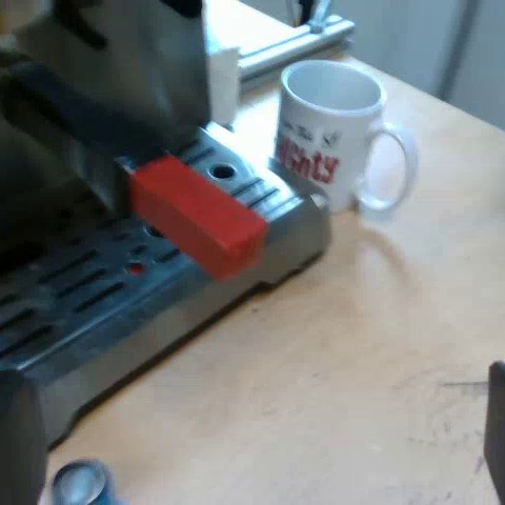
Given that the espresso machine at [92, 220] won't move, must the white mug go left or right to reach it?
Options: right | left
left
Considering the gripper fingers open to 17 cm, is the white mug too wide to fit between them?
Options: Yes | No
No
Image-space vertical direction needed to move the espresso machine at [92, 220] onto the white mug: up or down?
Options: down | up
up
